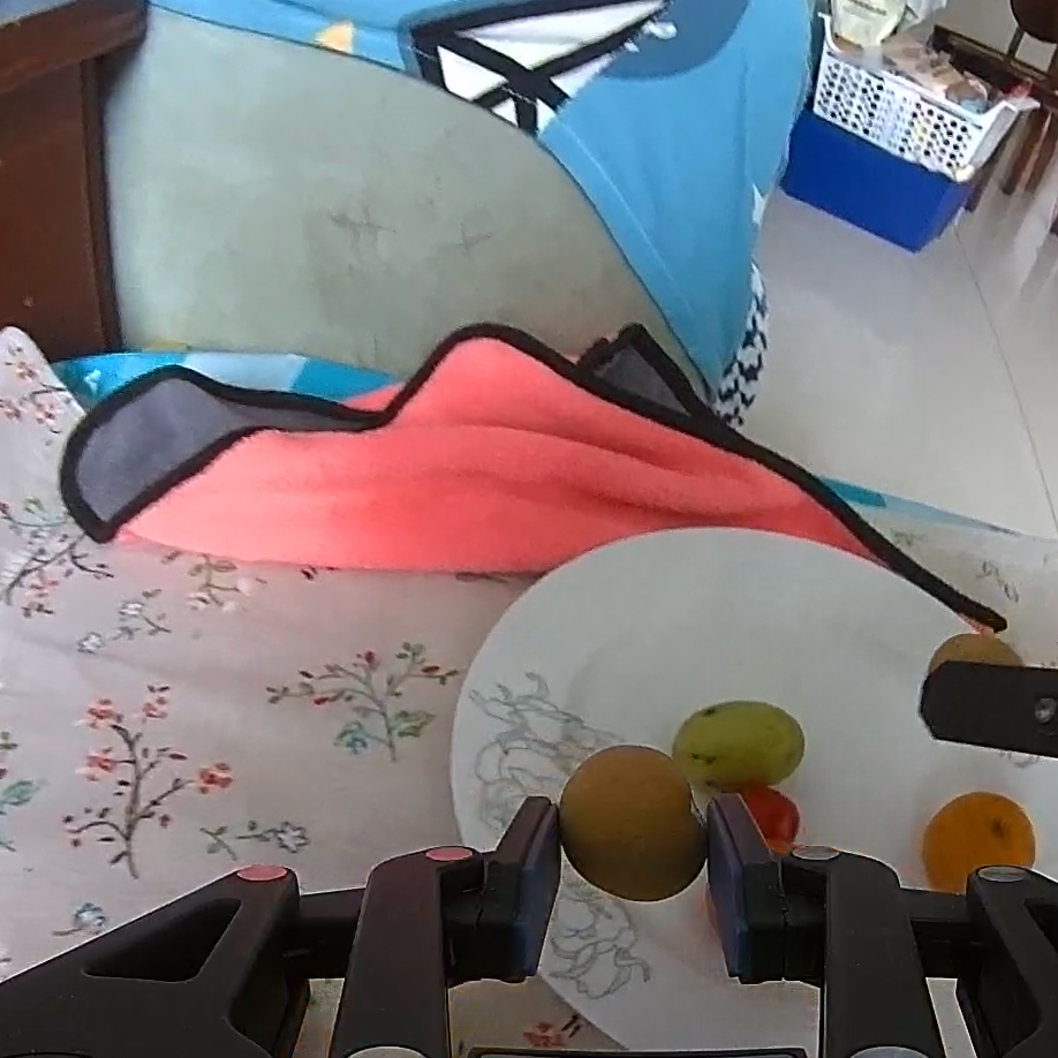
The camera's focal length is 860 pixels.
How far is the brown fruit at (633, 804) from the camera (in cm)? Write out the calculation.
Real size ≈ 2.6 cm
Edge pixels: (633, 746), (633, 899)
Apparent size = 899 - 746 = 153 px
Distance = focal length * real size / apparent size = 860 * 2.6 / 153 = 14.6 cm
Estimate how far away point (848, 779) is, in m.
0.266
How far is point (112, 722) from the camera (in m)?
0.223
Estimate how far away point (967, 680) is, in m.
0.175
